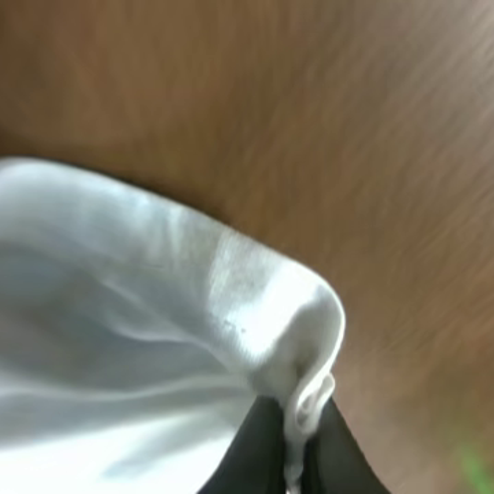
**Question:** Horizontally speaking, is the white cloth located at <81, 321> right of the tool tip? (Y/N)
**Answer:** N

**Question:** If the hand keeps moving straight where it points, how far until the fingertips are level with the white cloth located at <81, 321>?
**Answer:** It's 0.3 inches.

